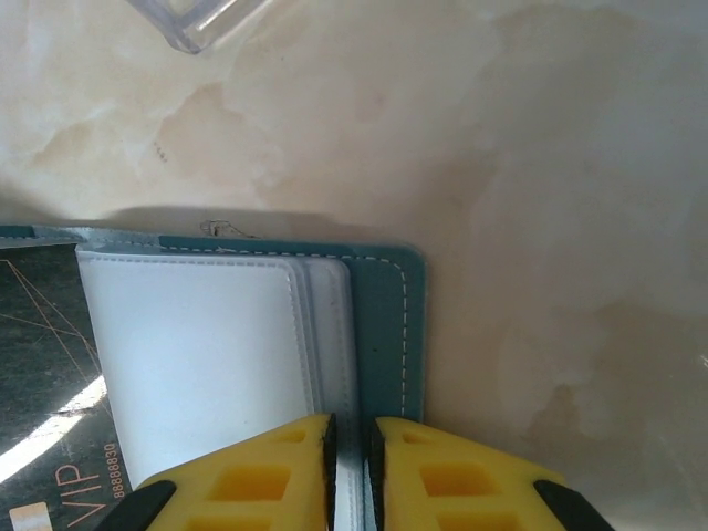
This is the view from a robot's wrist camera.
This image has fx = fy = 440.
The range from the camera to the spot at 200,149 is 91 mm.
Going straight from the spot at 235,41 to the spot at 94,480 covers 116 mm.
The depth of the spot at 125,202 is 101 mm.
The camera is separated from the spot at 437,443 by 75 mm.
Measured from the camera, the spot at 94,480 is 117 mm away.
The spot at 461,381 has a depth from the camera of 86 mm.
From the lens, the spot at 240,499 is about 70 mm away.
